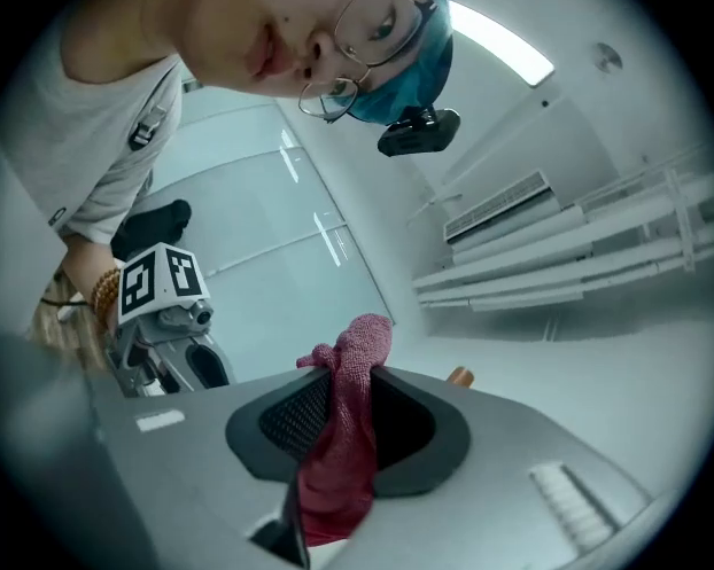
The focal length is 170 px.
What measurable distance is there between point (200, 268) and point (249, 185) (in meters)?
0.90

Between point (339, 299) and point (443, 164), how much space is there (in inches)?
68.06

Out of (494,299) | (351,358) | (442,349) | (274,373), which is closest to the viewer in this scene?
(351,358)

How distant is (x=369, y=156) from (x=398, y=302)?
1764mm

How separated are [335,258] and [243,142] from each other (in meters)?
1.71

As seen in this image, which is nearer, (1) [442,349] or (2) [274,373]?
(2) [274,373]

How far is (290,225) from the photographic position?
1443 millimetres

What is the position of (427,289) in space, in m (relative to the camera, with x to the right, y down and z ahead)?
(0.701, 0.046, 1.657)

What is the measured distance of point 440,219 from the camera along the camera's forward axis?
6.377 ft

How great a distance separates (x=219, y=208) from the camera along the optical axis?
1.23m

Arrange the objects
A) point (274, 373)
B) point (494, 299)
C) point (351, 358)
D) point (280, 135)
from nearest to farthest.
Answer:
point (351, 358), point (494, 299), point (274, 373), point (280, 135)

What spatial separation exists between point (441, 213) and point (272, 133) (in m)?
2.22

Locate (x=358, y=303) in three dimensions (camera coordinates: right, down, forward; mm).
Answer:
(15, 164, 1535)

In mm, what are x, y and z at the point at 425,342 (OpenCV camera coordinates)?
(668, 561, 1592)

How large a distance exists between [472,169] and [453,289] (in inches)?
38.15

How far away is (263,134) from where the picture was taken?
4.792ft

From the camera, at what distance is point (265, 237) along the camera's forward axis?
4.424 ft

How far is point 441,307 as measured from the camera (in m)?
1.80

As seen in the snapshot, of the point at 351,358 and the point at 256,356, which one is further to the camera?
the point at 256,356

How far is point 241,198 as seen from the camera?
1310 mm

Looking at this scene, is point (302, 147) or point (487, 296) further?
point (302, 147)

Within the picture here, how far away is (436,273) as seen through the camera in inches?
57.14

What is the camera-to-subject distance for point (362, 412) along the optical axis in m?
0.08
